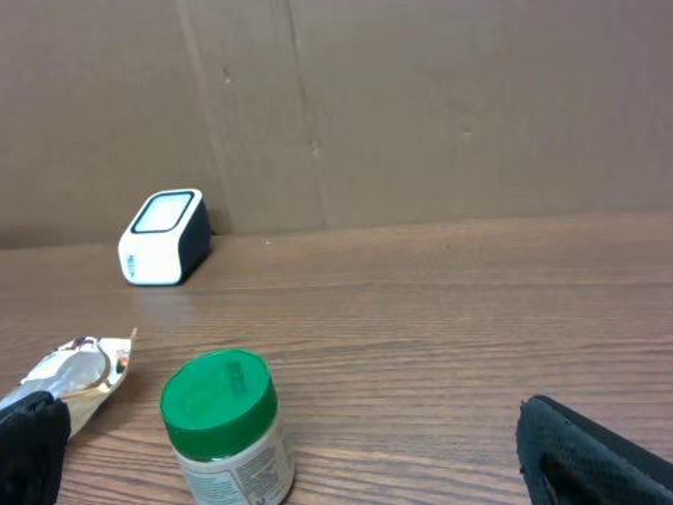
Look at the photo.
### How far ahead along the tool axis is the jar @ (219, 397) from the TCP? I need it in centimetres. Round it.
About 13cm

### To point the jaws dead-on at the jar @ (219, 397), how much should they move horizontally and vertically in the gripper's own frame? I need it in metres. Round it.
Left 0.05m; down 0.11m

